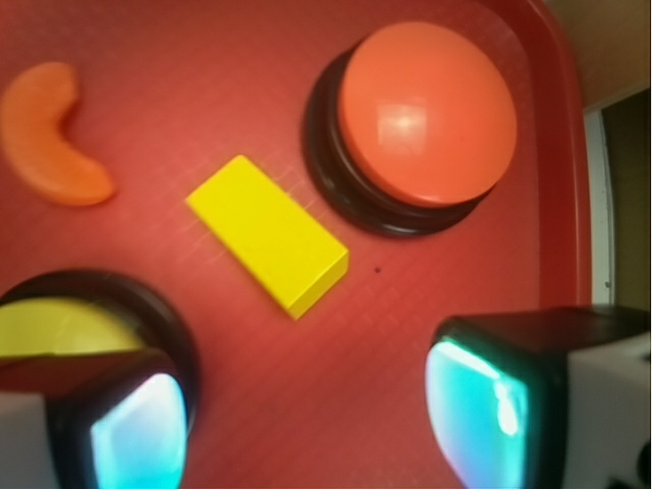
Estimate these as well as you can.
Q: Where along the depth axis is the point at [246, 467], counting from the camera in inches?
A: Estimated at 5.2 inches.
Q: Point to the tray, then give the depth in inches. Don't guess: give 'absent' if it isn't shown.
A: [429, 305], 5.9 inches
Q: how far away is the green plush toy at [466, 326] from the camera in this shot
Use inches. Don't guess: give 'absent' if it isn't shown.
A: absent
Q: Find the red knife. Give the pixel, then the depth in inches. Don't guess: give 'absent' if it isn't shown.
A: absent
